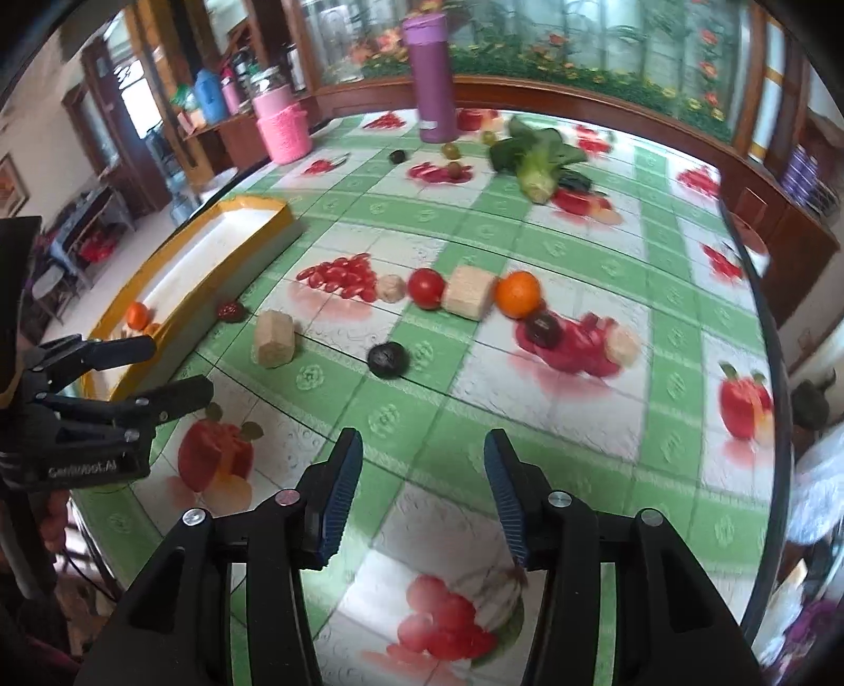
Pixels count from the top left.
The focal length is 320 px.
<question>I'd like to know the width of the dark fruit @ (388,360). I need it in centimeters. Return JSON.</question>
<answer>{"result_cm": 2.8}</answer>
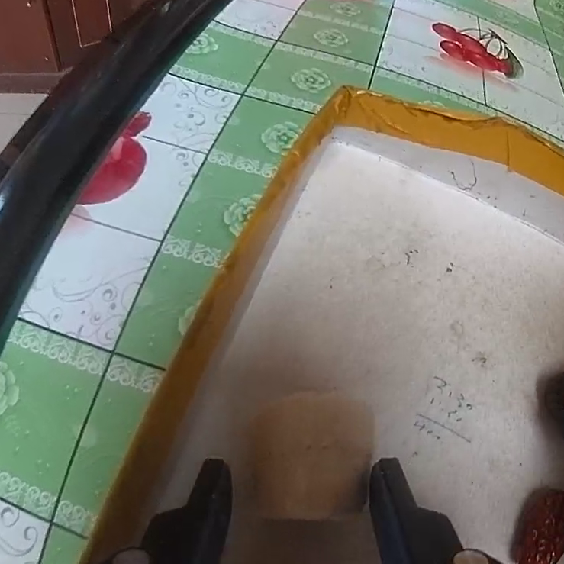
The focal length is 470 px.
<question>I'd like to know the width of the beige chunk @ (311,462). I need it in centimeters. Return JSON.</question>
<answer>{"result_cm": 3.1}</answer>
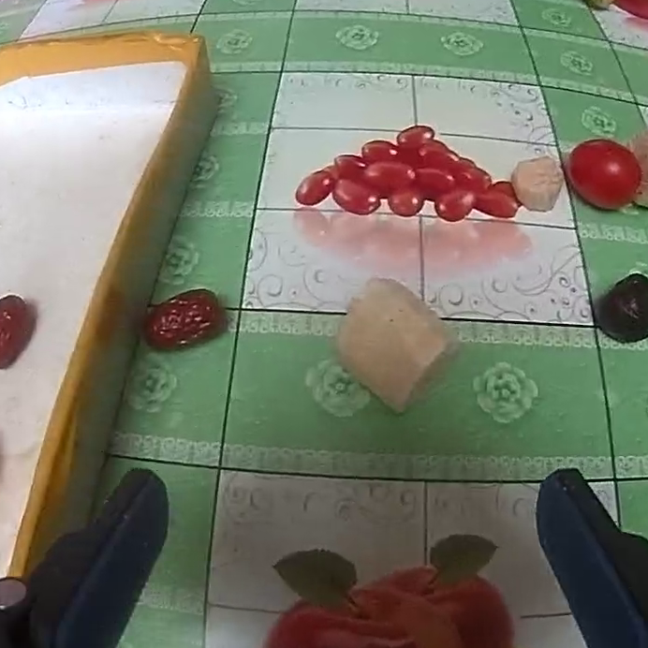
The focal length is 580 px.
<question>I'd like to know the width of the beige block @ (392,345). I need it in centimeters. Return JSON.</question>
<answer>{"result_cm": 3.4}</answer>
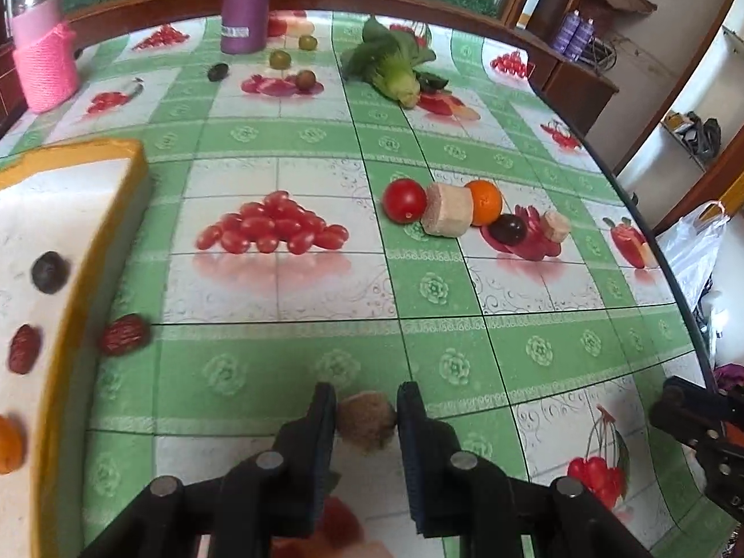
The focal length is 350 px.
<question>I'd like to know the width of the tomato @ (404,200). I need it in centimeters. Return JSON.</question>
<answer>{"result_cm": 3.0}</answer>
